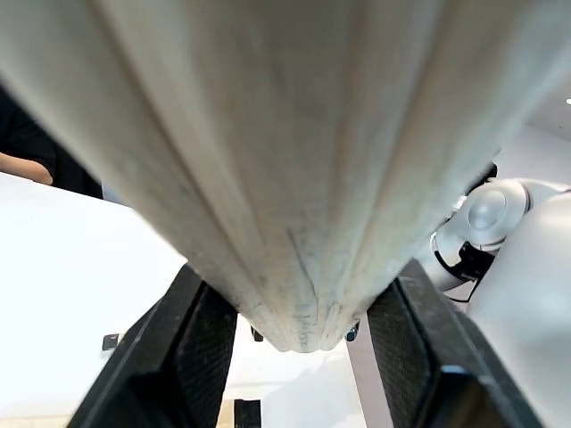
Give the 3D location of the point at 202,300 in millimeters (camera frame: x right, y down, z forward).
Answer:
(-21, 16, 63)

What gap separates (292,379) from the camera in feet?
1.24

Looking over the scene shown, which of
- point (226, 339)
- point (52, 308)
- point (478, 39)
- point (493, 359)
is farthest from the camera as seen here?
point (52, 308)

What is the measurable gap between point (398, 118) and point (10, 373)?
426 mm

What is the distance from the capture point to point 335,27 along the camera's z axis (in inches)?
1.25

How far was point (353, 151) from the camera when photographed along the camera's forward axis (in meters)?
0.04

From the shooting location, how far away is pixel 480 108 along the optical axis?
0.124ft

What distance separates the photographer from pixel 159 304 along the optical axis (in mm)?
62

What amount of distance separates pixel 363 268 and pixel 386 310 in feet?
0.05

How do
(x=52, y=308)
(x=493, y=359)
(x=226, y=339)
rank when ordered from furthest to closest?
(x=52, y=308) → (x=226, y=339) → (x=493, y=359)

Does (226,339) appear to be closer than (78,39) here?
No

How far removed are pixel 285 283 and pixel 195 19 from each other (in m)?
0.05

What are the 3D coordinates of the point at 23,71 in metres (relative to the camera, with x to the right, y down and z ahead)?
(-0.037, -0.022, 0.036)

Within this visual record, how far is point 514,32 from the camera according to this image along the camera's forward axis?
33mm

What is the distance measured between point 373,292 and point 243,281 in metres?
0.03

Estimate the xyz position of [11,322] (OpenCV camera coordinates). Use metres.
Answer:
(-0.348, 0.113, 0.328)

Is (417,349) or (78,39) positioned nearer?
(78,39)

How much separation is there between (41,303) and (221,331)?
442 mm

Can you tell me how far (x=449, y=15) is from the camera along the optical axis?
0.03 metres

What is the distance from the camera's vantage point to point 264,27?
1.26 inches

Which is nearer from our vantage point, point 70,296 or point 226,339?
point 226,339

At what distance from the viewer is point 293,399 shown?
352mm
